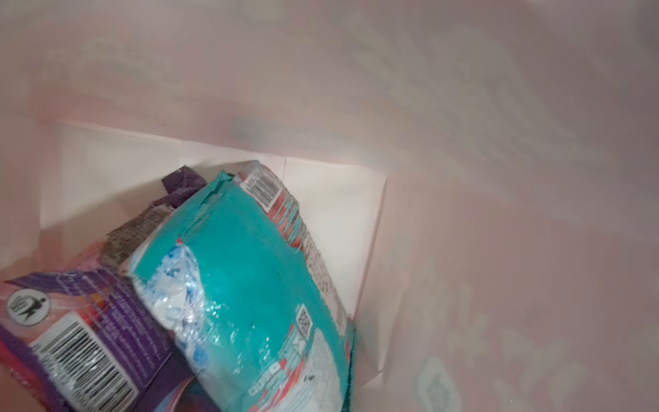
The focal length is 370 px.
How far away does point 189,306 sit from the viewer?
0.124 m

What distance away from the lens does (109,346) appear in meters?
0.126

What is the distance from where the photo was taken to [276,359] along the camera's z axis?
0.481ft

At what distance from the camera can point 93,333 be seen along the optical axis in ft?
0.411

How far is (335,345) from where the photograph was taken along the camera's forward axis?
7.38 inches

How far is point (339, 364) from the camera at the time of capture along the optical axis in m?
0.185

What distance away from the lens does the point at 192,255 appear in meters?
0.130

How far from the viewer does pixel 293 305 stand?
162 millimetres
